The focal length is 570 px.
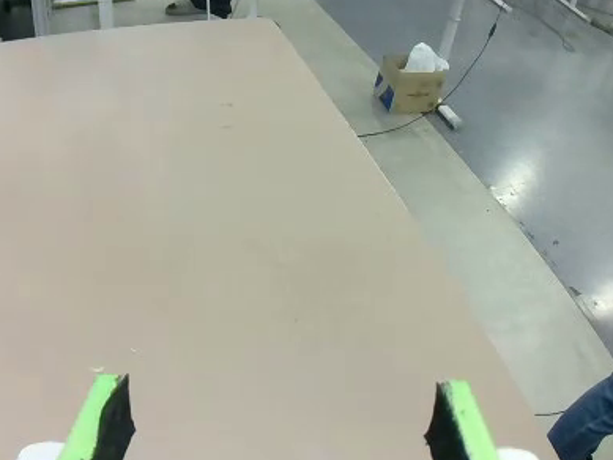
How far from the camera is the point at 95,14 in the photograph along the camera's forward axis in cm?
310.2

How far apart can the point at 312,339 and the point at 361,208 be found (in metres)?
0.224

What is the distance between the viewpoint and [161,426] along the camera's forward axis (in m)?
0.491

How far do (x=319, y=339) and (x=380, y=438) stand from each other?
12.7cm

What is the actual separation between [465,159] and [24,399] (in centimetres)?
229.8

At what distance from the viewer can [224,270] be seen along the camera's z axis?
63.9cm

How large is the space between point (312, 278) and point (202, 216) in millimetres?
160

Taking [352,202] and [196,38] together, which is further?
[196,38]

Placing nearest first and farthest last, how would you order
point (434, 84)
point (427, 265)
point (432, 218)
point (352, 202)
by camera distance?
point (427, 265), point (352, 202), point (432, 218), point (434, 84)

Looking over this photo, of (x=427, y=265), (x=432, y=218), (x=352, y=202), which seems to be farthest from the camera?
(x=432, y=218)

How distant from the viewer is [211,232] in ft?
2.225

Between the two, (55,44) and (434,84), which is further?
(434,84)

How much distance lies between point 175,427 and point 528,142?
2602mm

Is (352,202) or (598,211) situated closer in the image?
(352,202)

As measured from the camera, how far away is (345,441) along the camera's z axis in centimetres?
51.0

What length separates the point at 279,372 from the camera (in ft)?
1.822

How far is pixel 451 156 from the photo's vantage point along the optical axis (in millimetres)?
2505

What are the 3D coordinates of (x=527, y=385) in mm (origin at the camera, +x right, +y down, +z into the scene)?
(717, 496, 1682)

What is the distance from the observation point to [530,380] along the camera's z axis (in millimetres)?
1695

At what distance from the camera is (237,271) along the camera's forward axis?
0.639 meters

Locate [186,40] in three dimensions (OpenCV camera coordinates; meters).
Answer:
(-0.226, -0.367, 1.028)

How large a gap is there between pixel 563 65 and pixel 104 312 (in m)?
3.712

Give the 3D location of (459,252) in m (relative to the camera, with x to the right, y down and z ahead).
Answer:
(0.573, 0.086, 2.059)
